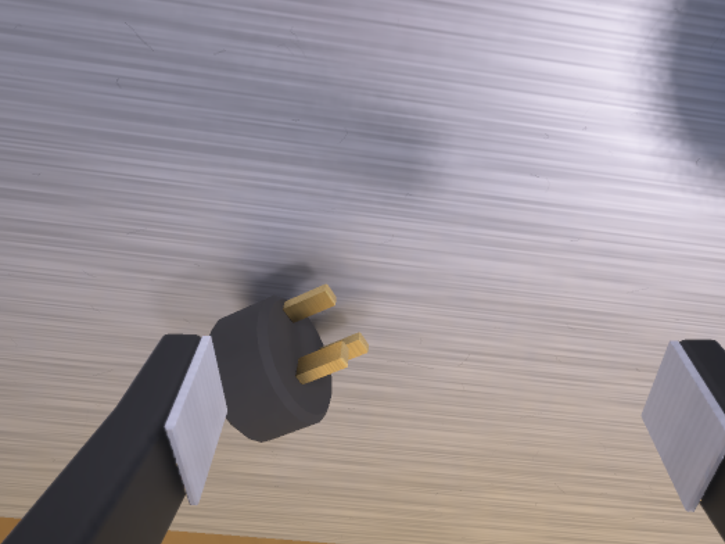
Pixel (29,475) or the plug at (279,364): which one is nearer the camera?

plug at (279,364)

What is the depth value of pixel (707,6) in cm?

14.2

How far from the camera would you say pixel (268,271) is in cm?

19.0

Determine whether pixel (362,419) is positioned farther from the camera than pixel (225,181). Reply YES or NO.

YES

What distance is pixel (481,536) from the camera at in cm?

26.9

